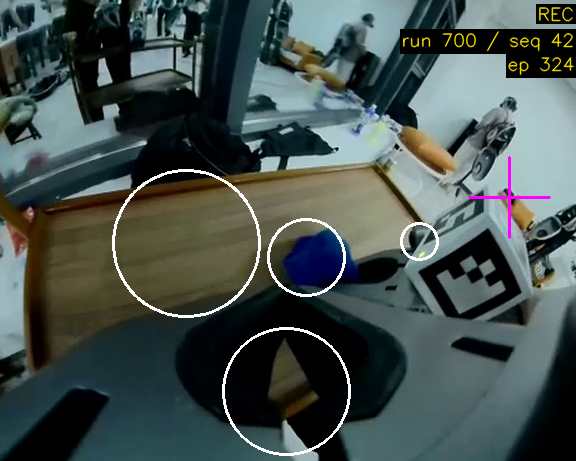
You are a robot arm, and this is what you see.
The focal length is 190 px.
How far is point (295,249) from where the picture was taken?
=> It's about 231 mm away.
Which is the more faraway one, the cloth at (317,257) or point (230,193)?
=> Point (230,193) is deeper.
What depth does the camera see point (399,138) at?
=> Estimated at 1427 mm.
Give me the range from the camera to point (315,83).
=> I'd say 1168 mm.
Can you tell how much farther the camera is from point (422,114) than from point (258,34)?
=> Point (422,114) is farther by 1647 mm.
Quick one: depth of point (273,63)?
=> Somewhere near 2993 mm.
